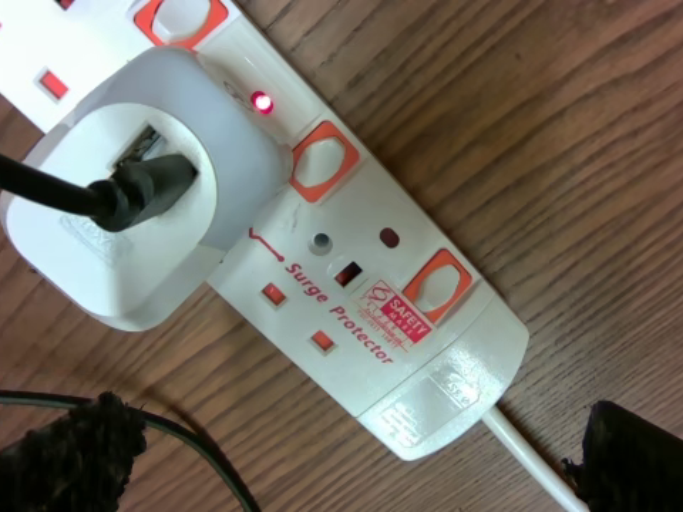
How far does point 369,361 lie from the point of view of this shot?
152 mm

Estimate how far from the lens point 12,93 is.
133 mm

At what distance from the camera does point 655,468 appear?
71 mm

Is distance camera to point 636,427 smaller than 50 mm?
no

